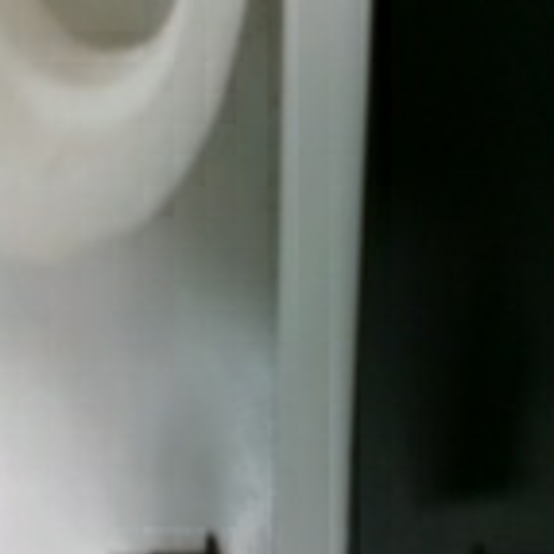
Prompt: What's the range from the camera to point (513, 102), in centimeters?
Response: 8.4

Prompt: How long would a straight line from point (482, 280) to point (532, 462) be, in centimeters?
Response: 2.0

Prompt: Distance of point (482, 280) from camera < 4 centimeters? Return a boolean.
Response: false

